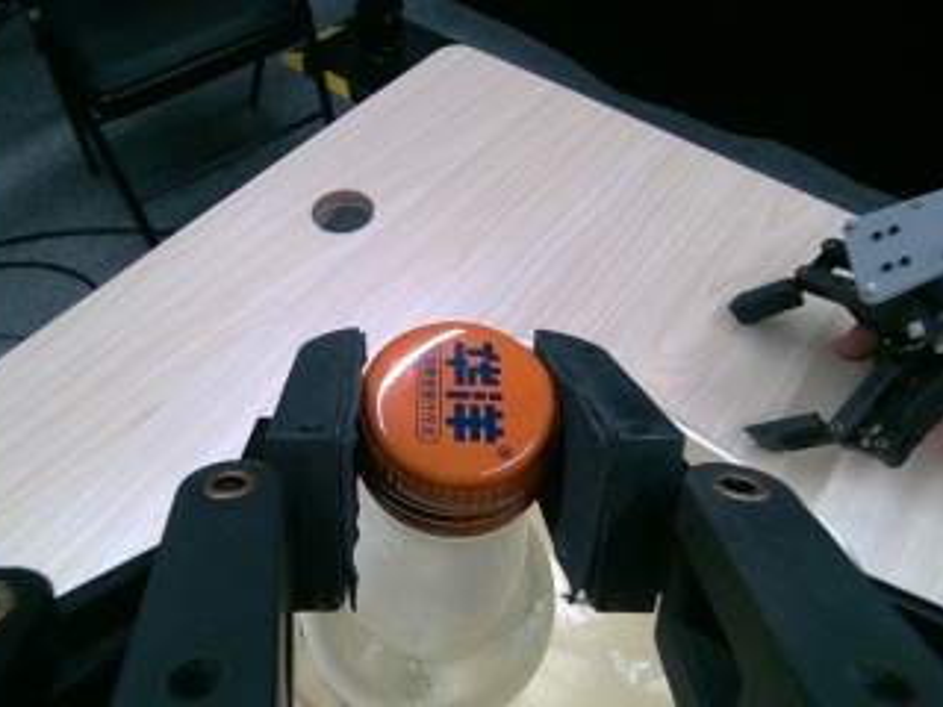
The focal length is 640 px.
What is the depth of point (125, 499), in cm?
38.0
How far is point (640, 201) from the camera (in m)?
0.50
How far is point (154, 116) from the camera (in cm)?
159.9
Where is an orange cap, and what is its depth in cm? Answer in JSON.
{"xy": [458, 419], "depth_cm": 8.7}
